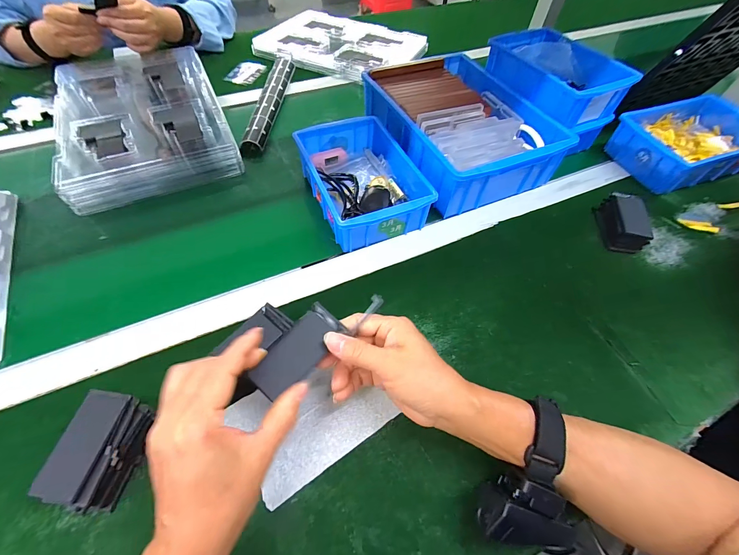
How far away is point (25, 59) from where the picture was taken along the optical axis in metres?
0.661

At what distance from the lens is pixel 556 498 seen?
0.235m

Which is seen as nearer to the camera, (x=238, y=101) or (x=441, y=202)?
(x=441, y=202)

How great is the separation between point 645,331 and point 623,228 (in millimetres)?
134

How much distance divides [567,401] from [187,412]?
1.113 ft

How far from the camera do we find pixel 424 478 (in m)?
0.288

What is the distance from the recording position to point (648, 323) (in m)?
0.388

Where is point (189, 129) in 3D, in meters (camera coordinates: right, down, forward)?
(-0.277, -0.228, 0.504)

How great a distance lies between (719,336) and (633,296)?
0.289ft

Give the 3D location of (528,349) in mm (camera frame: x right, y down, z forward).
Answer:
(175, 79, 359)

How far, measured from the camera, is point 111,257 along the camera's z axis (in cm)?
48.0

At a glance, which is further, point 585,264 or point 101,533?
point 585,264

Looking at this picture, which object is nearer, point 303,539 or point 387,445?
point 303,539

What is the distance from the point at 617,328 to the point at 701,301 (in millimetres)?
118

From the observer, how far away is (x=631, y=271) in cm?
41.9

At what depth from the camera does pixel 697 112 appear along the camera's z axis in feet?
1.865

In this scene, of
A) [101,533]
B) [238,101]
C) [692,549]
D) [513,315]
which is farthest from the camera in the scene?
[238,101]

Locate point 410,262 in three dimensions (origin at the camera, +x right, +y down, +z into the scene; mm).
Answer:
(52, -19, 415)

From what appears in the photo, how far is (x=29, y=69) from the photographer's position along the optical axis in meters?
0.669

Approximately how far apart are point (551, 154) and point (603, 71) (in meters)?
0.212

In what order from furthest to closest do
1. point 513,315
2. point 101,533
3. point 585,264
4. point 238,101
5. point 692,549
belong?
point 238,101 > point 585,264 > point 513,315 > point 101,533 > point 692,549

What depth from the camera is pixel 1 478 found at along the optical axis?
27.9cm

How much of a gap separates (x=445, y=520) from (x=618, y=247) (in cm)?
40.4
